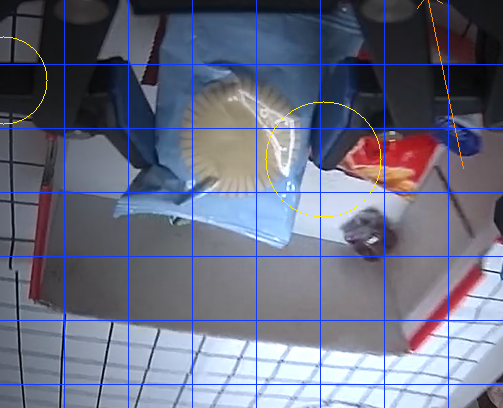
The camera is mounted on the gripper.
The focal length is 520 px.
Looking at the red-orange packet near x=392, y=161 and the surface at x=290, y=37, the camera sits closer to the surface at x=290, y=37.
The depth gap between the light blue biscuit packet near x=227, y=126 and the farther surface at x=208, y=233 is 26 centimeters.
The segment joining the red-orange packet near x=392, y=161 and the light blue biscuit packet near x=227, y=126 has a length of 20 centimeters.
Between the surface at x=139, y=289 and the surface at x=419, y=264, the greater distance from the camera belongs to the surface at x=419, y=264.
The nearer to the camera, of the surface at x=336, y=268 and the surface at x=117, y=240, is the surface at x=117, y=240.
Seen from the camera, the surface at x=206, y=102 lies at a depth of 13 centimeters.
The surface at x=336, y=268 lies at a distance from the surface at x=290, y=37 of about 31 centimeters.
